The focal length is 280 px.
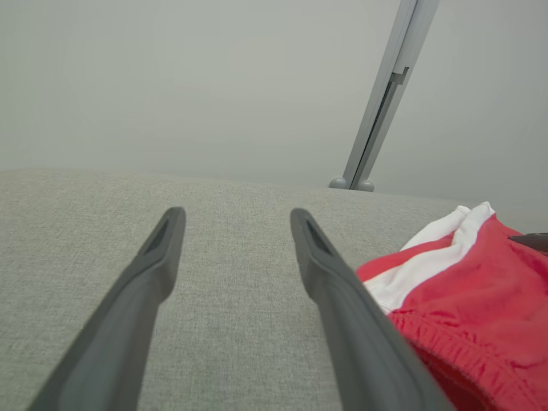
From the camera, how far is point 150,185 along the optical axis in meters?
0.329

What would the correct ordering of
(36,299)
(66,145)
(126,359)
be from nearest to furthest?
1. (126,359)
2. (36,299)
3. (66,145)

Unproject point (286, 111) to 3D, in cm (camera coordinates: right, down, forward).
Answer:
(2.7, -21.0, 61.4)

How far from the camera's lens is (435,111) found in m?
0.641

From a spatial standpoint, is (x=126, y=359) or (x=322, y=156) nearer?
(x=126, y=359)

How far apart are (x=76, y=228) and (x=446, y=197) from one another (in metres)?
0.831

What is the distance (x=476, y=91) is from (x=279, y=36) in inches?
17.33

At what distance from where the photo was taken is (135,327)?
60 millimetres

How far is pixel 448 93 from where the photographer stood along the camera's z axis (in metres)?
0.621

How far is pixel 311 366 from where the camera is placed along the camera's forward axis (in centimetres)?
17.2

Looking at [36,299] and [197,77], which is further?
[197,77]

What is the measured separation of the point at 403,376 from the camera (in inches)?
2.22

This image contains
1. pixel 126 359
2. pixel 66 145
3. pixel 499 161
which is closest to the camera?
pixel 126 359

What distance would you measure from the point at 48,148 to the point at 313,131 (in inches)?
25.31

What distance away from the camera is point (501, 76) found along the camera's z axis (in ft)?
1.988

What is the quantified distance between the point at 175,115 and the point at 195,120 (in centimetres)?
4.5

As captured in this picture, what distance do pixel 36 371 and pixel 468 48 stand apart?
0.790 metres

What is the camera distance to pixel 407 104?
63.0 cm

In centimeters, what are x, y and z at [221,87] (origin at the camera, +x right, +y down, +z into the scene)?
(-11.1, -25.3, 57.5)

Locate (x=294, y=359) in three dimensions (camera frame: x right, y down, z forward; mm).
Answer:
(13, 94, 174)

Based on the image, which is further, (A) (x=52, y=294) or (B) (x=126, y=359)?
(A) (x=52, y=294)

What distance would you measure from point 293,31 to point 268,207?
40.1 centimetres

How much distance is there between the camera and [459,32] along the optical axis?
1.817 ft
